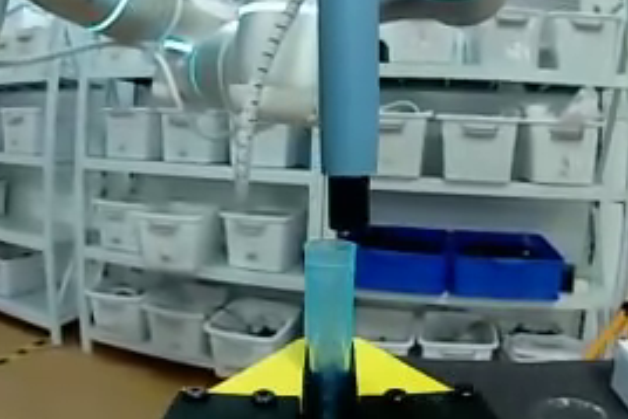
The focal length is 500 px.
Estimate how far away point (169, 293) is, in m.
2.180
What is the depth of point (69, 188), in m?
2.524
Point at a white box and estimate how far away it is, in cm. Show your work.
Location: (263, 239)
Opposite edges: (263, 211), (263, 270)
Apparent size = 270 - 211 = 59 px
Real size ≈ 24.2 cm
Distance = focal length · real size / apparent size = 500 · 24.2 / 59 = 205.1 cm
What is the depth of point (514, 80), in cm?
168.2
